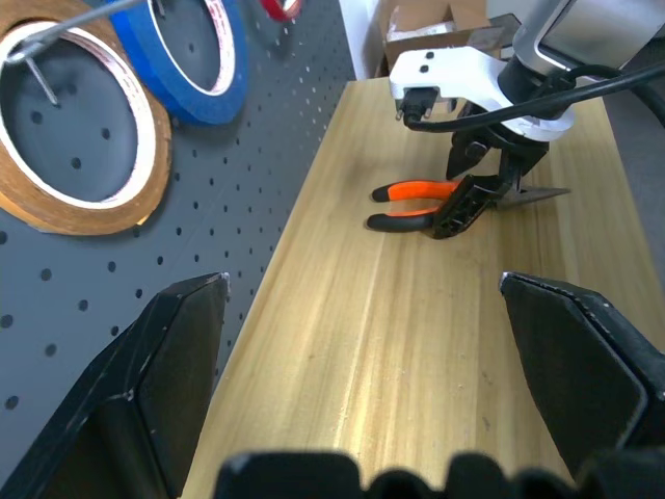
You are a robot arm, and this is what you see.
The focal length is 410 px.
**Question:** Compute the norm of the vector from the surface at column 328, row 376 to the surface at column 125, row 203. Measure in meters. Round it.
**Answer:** 0.17 m.

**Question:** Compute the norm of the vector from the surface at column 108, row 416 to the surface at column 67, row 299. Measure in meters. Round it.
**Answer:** 0.16 m.

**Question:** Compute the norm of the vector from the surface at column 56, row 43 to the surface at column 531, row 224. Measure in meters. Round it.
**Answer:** 0.33 m.

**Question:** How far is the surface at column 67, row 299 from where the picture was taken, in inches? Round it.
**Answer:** 7 in.

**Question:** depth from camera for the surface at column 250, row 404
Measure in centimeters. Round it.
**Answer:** 28 cm.

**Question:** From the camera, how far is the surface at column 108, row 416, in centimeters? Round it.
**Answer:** 6 cm.

